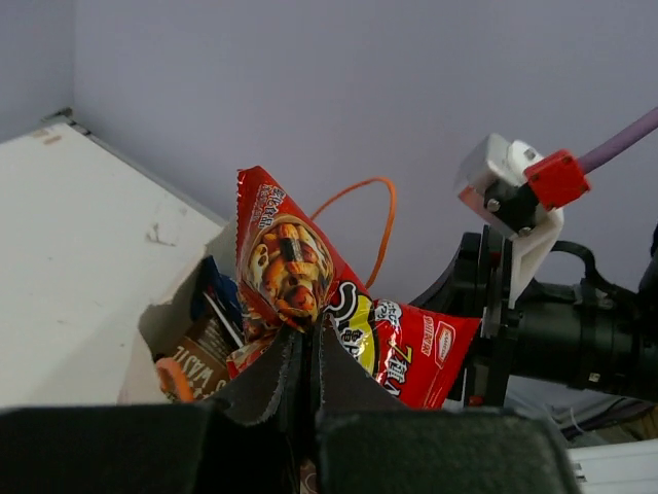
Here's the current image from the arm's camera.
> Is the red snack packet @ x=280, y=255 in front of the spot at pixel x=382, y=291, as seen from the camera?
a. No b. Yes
b
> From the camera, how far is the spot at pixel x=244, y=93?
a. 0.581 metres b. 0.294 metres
a
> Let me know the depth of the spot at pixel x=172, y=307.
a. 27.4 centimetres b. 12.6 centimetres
a
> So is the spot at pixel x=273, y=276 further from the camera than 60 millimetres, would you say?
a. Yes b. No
a
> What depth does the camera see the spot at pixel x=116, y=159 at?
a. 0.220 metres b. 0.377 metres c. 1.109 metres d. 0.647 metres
d
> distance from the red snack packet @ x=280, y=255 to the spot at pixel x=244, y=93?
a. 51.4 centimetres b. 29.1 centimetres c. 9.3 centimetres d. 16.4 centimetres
a
